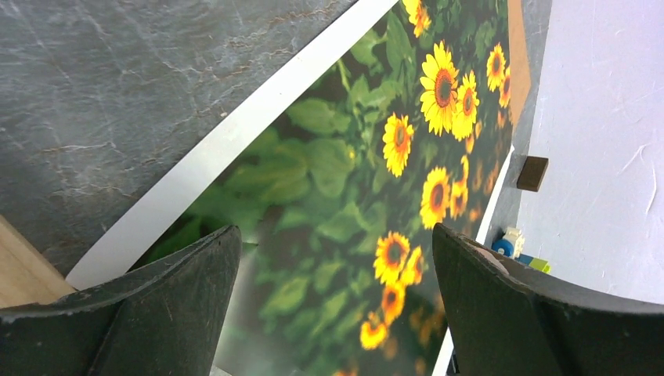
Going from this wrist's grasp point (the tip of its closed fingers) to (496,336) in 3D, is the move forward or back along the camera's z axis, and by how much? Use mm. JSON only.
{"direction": "back", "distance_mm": 61}

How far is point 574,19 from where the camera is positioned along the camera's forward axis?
1.635ft

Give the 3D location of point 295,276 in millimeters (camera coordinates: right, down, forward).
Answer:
(-23, 48, 186)

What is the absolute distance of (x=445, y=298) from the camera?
0.420ft

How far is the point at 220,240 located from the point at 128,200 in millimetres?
34

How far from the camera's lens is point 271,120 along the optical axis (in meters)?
0.154

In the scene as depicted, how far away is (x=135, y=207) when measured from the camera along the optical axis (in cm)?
11.8

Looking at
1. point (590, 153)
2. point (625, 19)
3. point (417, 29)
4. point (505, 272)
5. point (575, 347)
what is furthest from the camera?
point (590, 153)

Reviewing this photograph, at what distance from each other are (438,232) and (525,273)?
50 millimetres

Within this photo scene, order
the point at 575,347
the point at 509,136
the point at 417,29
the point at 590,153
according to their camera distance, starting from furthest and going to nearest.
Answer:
the point at 590,153 > the point at 509,136 > the point at 417,29 > the point at 575,347

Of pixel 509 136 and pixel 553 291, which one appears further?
pixel 509 136

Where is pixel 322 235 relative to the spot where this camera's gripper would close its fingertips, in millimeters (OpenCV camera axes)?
(-7, 8, 46)

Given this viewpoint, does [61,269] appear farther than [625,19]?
No

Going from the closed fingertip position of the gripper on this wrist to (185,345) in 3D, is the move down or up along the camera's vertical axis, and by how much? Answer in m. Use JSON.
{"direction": "down", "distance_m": 0.026}

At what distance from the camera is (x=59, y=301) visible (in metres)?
0.073

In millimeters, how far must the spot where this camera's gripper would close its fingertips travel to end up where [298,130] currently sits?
54

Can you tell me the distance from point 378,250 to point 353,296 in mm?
37

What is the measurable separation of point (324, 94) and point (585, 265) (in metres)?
0.600

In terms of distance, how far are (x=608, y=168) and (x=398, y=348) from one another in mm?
450

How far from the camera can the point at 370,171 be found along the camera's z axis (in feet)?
0.717

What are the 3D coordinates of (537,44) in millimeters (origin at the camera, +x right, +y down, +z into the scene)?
(275, -199, 460)

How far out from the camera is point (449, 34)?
0.856 feet

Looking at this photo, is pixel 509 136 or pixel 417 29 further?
pixel 509 136

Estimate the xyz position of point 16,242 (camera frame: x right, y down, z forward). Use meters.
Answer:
(-0.085, 0.014, 0.090)

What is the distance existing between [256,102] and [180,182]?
4.6 centimetres

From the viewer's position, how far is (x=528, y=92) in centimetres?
47.7

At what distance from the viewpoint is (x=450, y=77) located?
277 mm
